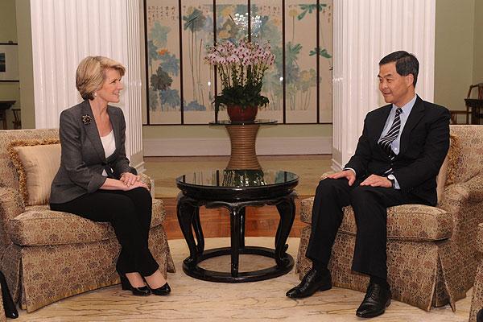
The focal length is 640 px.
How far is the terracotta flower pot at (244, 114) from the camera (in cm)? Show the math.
Opposite edges: (226, 110), (257, 111)
Physical size ≈ 34.1 cm
Size in pixels = √((257 − 226)² + (111 − 110)²) = 31 px
Distance = focal length × physical size ÷ size in pixels = 640 × 34.1 ÷ 31 = 704.0 cm
